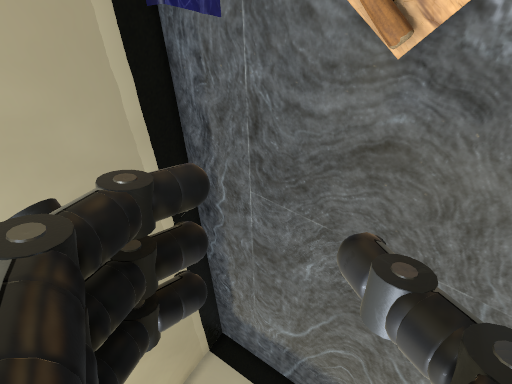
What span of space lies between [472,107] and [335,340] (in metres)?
0.90

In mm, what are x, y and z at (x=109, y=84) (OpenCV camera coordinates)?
(-292, -214, 710)

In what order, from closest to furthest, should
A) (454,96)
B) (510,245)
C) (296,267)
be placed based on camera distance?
(454,96)
(510,245)
(296,267)

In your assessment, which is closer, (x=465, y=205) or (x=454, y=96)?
(x=454, y=96)

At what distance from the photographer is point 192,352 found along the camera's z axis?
1.62 meters

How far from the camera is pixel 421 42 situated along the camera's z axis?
0.49 m

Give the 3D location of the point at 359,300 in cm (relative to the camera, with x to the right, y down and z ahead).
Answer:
(27.5, 28.8, 94.6)

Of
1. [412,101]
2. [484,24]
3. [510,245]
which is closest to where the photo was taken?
[484,24]

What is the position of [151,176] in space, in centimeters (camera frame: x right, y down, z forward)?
(-3.1, -0.5, 10.7)

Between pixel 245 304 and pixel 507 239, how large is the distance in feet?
3.36

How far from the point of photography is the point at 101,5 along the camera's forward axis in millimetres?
632

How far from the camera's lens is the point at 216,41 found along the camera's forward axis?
69.5 cm

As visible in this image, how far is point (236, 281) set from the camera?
1.34 metres

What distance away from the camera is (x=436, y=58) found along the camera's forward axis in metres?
0.49

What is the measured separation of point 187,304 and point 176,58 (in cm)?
75.6

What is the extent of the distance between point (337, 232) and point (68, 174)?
592mm

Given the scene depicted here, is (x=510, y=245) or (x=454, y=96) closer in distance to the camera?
(x=454, y=96)

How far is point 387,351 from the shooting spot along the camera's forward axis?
3.343ft

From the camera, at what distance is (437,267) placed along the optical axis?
0.72 metres

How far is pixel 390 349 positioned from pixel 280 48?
86.0cm

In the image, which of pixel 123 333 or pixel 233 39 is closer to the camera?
pixel 123 333

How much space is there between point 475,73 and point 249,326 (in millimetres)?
1350

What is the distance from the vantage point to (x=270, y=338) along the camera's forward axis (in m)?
1.49
